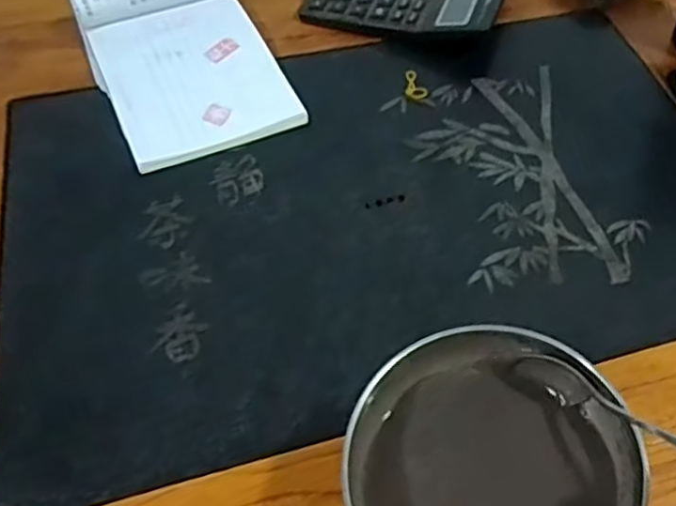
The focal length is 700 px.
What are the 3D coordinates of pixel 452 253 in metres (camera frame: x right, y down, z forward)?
(0.092, 0.001, 0.548)

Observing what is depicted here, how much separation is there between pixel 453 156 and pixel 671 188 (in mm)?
196

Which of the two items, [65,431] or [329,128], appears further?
[329,128]

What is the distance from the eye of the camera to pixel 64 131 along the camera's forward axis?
657 mm

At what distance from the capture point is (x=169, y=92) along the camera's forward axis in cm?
67.1

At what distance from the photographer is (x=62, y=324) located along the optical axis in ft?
1.754

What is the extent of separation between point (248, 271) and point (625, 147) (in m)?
0.358

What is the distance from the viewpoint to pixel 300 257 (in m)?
0.564

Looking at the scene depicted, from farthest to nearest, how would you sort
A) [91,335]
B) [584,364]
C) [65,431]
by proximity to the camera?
[91,335], [65,431], [584,364]

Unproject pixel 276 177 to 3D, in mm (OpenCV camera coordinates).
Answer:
(-51, -65, 618)

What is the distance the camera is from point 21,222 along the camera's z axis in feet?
1.961

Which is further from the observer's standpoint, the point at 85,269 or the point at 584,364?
the point at 85,269

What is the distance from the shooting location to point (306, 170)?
622 millimetres

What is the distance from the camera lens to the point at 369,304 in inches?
20.57

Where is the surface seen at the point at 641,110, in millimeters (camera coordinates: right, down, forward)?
(298, -141, 646)

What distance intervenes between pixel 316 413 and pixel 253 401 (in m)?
0.045

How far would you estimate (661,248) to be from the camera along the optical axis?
1.760 feet

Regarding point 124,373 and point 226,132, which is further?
point 226,132

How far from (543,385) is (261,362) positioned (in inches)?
8.04

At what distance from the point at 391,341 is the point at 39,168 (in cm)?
34.3

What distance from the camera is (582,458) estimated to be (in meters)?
0.381

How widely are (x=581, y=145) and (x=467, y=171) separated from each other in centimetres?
11.6

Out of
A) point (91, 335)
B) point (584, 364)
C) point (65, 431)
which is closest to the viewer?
point (584, 364)
